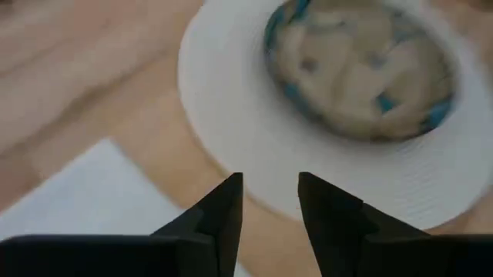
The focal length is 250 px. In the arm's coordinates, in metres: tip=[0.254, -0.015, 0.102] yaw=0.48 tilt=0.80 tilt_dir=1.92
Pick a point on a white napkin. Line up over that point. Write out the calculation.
White napkin: pixel (92, 196)
Where the gripper would land: (242, 221)
Gap right in the picture ~ -0.128 m
Gap up in the picture ~ 0.017 m
Picture right, in the arm's axes = (cos(yaw), sin(yaw)) = (cos(0.48), sin(0.48)) = (0.887, 0.462)
Picture up, in the arm's axes = (-sin(yaw), cos(yaw)) = (-0.462, 0.887)
Move = gap right * picture right + gap up * picture up = -0.128 * (0.887, 0.462) + 0.017 * (-0.462, 0.887) = (-0.121, -0.044) m
Target = tip + move = (0.254, -0.015) + (-0.121, -0.044) = (0.133, -0.059) m
Length of the move = sqrt((-0.121)**2 + (-0.044)**2) = 0.129 m
Lined up already (within 0.02 m)? 0.129 >= 0.02, so no
